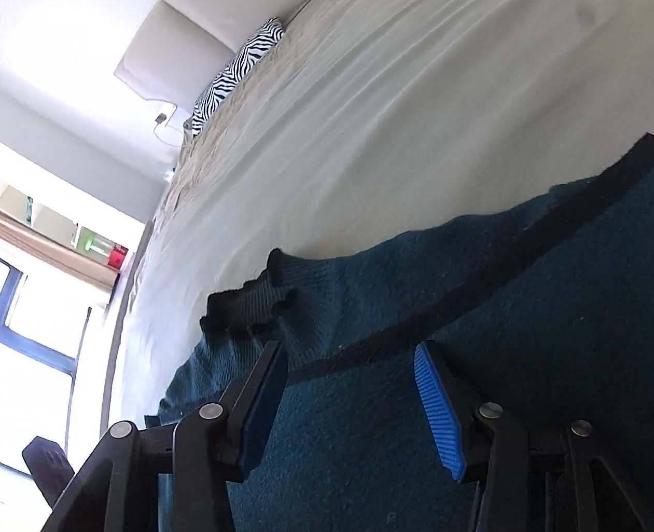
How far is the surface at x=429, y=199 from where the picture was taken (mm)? 168 mm
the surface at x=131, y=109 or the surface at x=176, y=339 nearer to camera the surface at x=176, y=339
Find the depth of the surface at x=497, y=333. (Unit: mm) 103 mm
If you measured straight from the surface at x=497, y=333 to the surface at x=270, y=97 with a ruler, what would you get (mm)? 630 mm
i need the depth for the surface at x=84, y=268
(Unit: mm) 1968 mm
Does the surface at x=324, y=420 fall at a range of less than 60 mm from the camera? no
